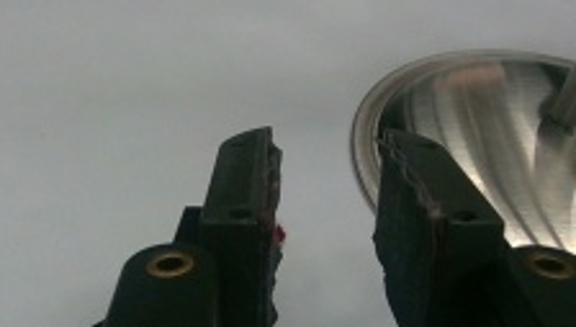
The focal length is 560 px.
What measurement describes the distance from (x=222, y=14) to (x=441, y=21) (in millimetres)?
110

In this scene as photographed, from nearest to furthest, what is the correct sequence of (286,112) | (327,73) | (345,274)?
(345,274) → (286,112) → (327,73)

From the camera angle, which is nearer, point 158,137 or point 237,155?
point 237,155

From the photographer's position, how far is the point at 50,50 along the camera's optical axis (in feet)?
0.803

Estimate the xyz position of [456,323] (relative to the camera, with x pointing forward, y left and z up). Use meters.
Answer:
(0.082, -0.025, -0.023)

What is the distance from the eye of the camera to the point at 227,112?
0.717 ft

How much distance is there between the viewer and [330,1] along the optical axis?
29.3 cm

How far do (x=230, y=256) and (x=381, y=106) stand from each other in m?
0.153

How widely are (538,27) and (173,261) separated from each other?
0.873 ft

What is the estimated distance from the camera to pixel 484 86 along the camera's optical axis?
22.9cm

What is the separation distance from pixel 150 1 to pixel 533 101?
18.7cm

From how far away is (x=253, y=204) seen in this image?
0.264 ft

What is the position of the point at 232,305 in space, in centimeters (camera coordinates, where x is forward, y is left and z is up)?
(7.9, 0.8, -2.0)

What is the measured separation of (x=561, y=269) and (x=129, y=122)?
169 millimetres

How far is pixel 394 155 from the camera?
3.88 inches

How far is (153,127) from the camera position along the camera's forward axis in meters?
0.209

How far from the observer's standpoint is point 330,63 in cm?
24.9

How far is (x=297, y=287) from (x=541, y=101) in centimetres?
13.1

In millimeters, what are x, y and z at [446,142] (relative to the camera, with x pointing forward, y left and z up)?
(204, -57, 7)

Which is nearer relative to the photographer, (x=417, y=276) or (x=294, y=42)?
(x=417, y=276)

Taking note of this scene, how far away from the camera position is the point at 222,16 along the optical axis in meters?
0.275

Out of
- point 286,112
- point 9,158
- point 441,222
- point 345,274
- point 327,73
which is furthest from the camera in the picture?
point 327,73

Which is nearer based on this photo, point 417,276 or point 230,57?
point 417,276
